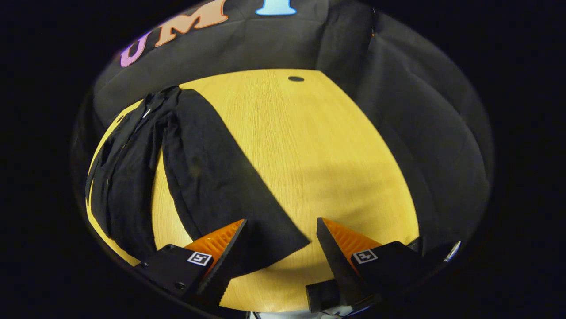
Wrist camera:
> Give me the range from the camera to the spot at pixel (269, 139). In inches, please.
about 9.2 inches
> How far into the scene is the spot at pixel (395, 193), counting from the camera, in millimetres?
about 189 millimetres
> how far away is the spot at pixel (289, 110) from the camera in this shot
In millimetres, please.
about 281 millimetres
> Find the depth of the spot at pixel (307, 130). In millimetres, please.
about 249 millimetres
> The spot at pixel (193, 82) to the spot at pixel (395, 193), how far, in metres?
about 0.784 metres
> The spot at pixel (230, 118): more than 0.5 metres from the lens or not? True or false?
false
